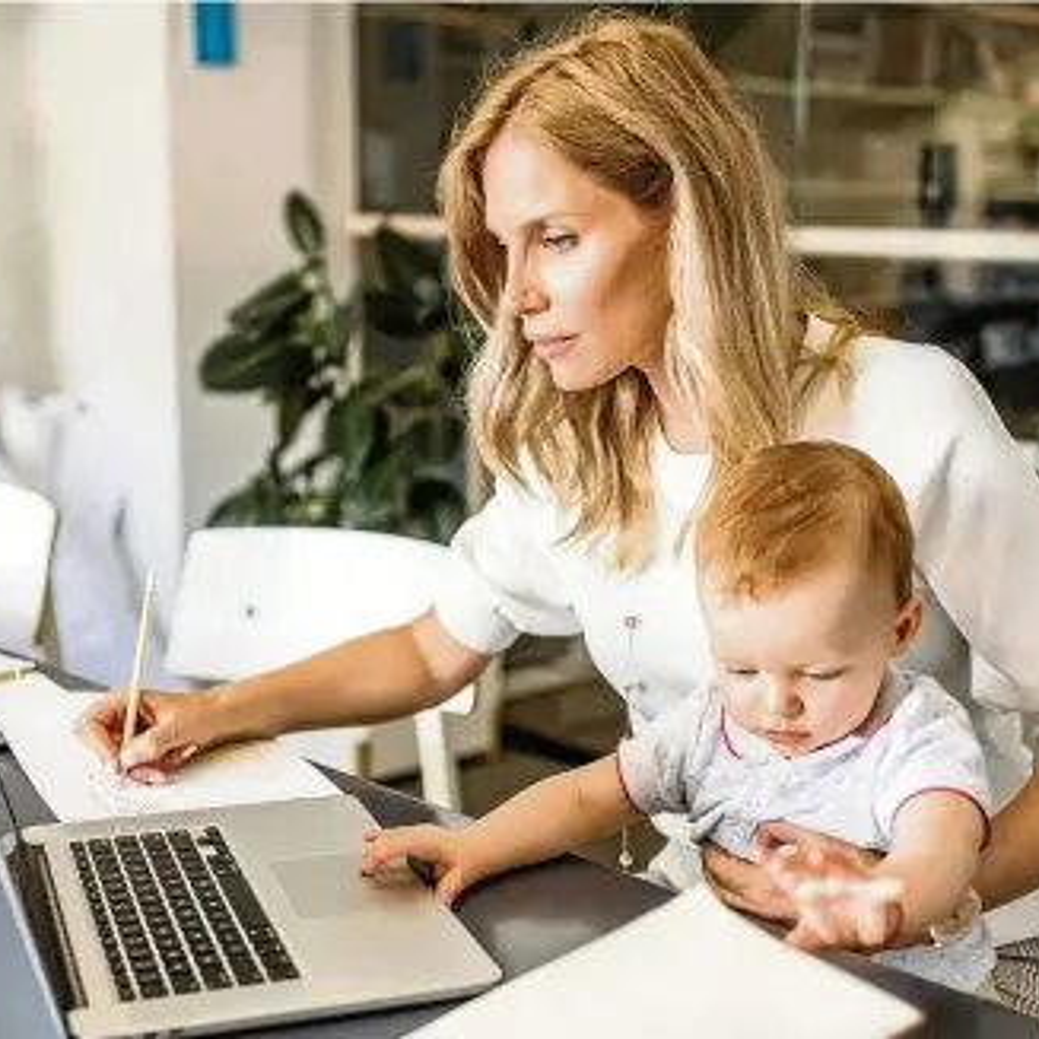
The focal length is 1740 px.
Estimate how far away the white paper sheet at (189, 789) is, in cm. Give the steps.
Opposite edges: (3, 730), (337, 791)
Actual size ≈ 29.1 cm
Size in the image = √((337 − 3)² + (791 − 730)²) = 340 px
Depth = focal length × actual size ÷ size in the image = 1740 × 29.1 ÷ 340 = 148.9 cm
